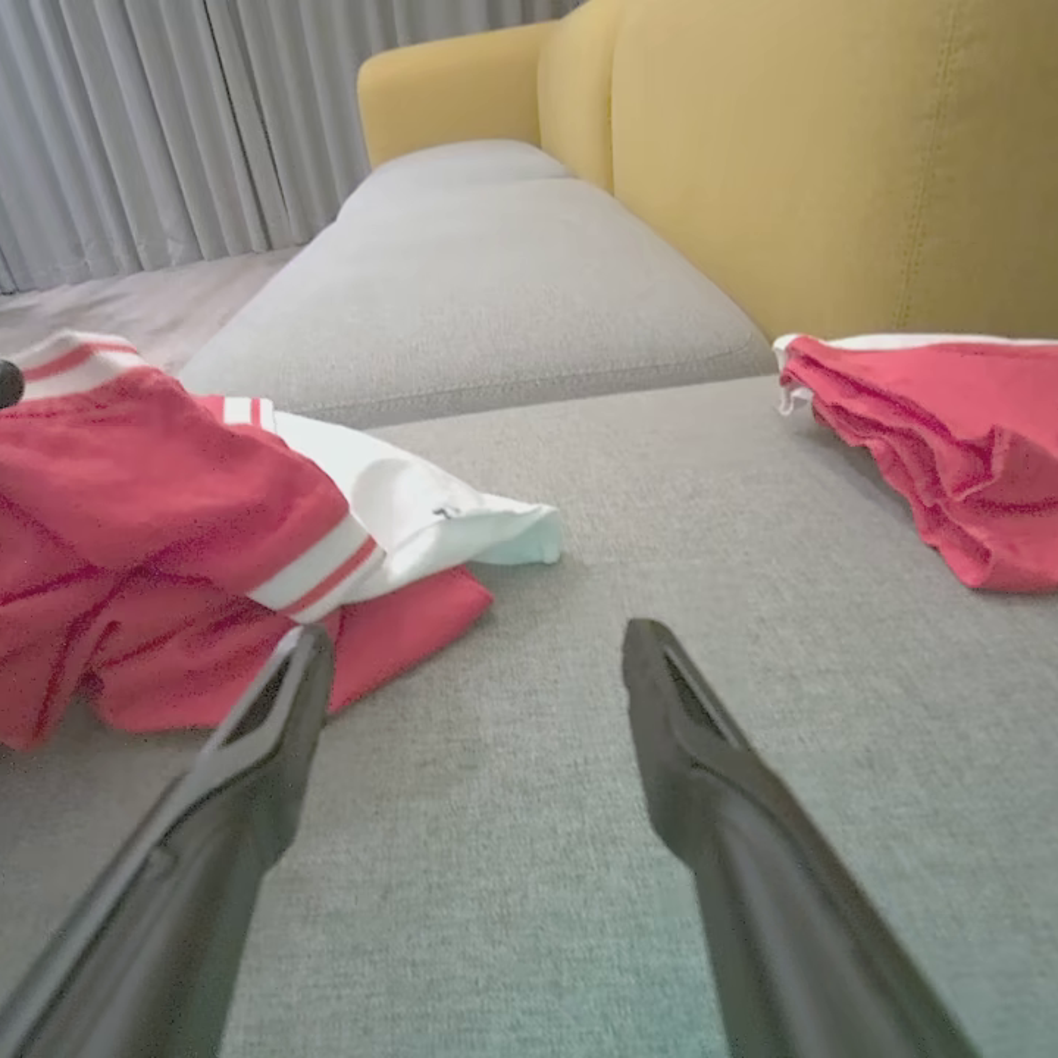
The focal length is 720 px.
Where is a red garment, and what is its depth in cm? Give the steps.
Position in the image: (58, 556)
Edges: (27, 372), (79, 687)
Size in pixels = sqrt((79 - 27)^2 + (687 - 372)^2) = 319 px
Physical size ≈ 8.2 cm
Depth = focal length * physical size / size in pixels = 720 * 8.2 / 319 = 18.5 cm
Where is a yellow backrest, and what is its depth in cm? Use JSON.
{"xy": [1004, 166], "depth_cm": 45.4}
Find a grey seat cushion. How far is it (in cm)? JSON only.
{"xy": [488, 296], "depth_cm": 66.0}
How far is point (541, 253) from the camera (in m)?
0.788
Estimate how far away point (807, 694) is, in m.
0.198
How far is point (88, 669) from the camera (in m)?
0.201
